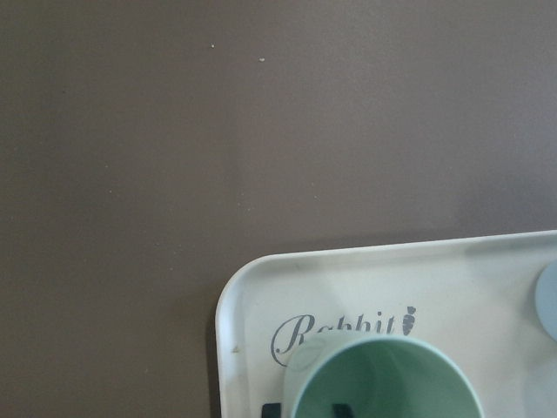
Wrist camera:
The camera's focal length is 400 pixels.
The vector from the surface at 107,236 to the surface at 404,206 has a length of 7 inches.
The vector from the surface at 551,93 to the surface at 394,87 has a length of 4 inches.
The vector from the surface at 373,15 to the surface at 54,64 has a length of 8 inches.
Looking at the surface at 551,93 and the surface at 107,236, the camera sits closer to the surface at 107,236.
